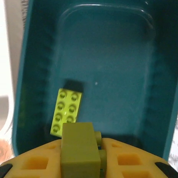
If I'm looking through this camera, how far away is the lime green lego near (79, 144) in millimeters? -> Roughly 76 mm.
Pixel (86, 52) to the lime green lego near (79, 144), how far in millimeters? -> Roughly 159 mm.
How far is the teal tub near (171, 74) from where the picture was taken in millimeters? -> Roughly 156 mm.
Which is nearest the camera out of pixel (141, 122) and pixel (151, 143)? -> Pixel (151, 143).
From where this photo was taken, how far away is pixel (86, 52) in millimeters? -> Roughly 213 mm.
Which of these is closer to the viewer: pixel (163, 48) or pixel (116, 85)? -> Pixel (163, 48).
